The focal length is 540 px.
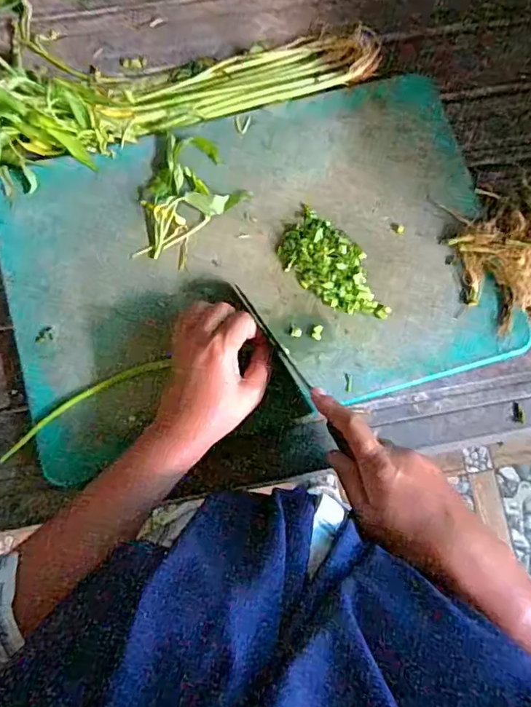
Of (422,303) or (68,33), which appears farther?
(68,33)

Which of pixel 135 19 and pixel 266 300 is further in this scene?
pixel 135 19

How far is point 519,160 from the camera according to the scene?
1.769ft

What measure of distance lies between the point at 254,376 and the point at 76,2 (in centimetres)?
44.2

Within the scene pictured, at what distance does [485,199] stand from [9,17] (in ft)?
1.678

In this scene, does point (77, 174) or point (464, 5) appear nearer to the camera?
point (77, 174)

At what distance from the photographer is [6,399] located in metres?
0.480

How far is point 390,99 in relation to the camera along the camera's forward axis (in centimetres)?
54.5

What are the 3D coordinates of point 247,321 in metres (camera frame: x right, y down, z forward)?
(-0.015, -0.026, 0.445)

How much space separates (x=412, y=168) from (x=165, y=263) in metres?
0.255

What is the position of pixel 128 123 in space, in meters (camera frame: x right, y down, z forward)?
(-0.131, -0.219, 0.523)

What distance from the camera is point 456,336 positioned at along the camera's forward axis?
491mm

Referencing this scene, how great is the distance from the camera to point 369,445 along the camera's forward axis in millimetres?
391

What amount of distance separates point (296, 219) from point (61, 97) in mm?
240

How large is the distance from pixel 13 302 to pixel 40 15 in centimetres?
31.3

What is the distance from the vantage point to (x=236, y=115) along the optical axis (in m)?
0.532

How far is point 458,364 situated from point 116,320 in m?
0.310

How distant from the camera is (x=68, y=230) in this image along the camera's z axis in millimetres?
497

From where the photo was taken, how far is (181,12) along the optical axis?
57.4 centimetres

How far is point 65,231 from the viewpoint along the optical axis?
497mm

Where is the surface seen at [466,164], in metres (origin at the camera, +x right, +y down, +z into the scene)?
(0.198, -0.185, 0.540)
